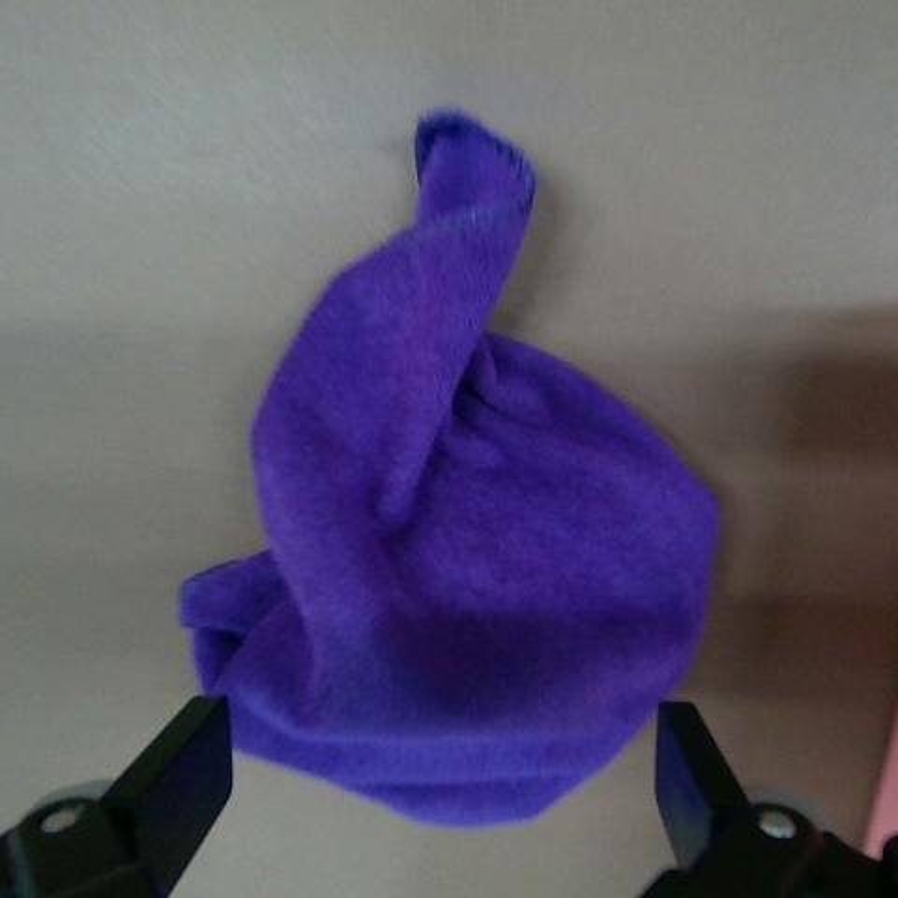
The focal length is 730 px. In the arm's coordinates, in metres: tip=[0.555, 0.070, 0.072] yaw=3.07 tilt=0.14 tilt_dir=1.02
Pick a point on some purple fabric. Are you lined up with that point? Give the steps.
Purple fabric: at (466, 616)
Where the gripper would land: (473, 604)
Offset right in the image ≈ -0.002 m
Offset up in the image ≈ -0.003 m
Image right, in the arm's axes = (cos(yaw), sin(yaw)) = (cos(3.07), sin(3.07)) = (-0.997, 0.072)
Image up, in the arm's axes = (-sin(yaw), cos(yaw)) = (-0.072, -0.997)
Move = offset right * image right + offset up * image up = -0.002 * (-0.997, 0.072) + (-0.003) * (-0.072, -0.997) = (0.002, 0.003) m
Goal = tip + move = (0.555, 0.070) + (0.002, 0.003) = (0.557, 0.073) m
Distance to move = sqrt(0.002^2 + 0.003^2) = 0.004 m
Lined up (within 0.02 m)? 0.004 < 0.02, so yes
